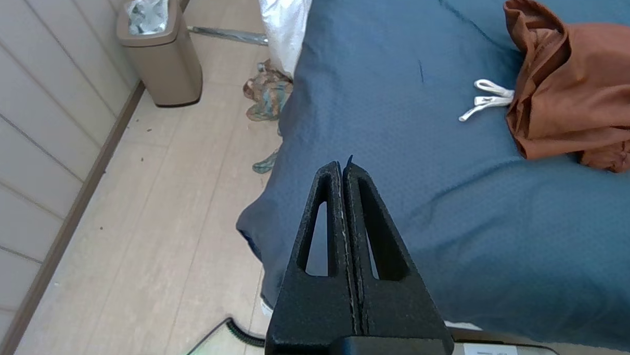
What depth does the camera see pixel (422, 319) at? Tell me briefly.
Pixel (422, 319) sits about 0.072 m away.
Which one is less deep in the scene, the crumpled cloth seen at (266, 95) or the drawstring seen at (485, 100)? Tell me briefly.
That would be the drawstring.
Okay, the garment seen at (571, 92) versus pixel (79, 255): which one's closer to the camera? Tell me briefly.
The nearer one is the garment seen at (571, 92).
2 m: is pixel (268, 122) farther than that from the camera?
no
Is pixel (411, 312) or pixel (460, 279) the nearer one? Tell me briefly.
The closer one is pixel (411, 312).
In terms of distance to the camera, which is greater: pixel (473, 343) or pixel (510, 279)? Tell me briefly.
Pixel (473, 343) is the farther one.
